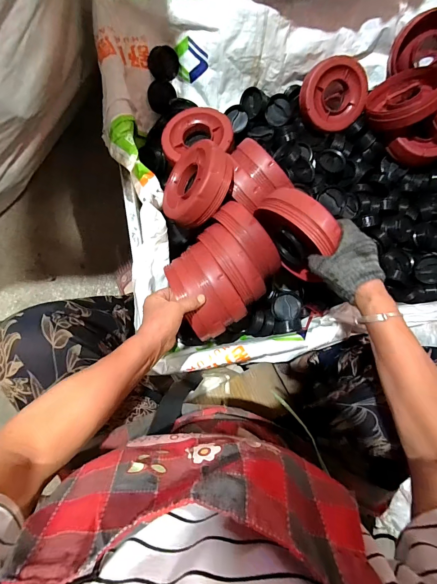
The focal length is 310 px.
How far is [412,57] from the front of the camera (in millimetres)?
784

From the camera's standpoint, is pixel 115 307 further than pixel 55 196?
No

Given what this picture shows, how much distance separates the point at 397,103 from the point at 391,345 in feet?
2.179

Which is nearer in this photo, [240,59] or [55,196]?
[240,59]

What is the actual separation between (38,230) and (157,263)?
419mm

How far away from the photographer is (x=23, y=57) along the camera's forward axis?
1.744 ft

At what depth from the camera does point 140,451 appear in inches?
11.60

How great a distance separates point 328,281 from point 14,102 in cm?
62.5

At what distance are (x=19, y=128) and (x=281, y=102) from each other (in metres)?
0.590

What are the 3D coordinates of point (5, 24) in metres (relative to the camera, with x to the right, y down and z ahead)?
(-0.328, -0.410, 0.473)

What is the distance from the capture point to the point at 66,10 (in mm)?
636

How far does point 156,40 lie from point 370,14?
0.515 metres

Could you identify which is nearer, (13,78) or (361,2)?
(13,78)

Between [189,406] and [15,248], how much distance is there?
0.653 metres

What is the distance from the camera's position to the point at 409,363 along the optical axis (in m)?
0.356

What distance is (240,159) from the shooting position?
604 millimetres

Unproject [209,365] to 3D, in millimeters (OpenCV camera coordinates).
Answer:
(-17, 139, 581)

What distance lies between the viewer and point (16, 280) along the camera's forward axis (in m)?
0.790

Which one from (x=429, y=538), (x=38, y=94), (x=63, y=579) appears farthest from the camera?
(x=38, y=94)

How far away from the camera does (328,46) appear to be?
0.751 metres

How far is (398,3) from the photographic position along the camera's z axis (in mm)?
727

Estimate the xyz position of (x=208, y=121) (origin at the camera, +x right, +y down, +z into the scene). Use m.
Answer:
(-0.022, -0.380, 0.688)

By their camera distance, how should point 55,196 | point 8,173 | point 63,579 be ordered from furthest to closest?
point 55,196, point 8,173, point 63,579
